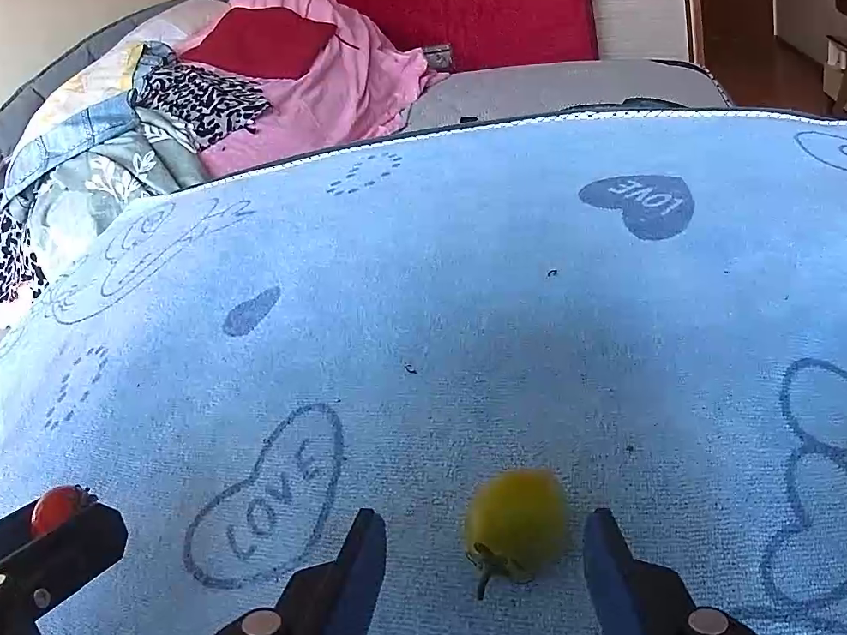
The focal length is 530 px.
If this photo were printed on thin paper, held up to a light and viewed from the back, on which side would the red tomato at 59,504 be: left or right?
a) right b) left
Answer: a
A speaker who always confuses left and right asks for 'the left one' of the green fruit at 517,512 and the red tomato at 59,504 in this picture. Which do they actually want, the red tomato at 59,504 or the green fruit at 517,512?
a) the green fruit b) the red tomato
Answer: a
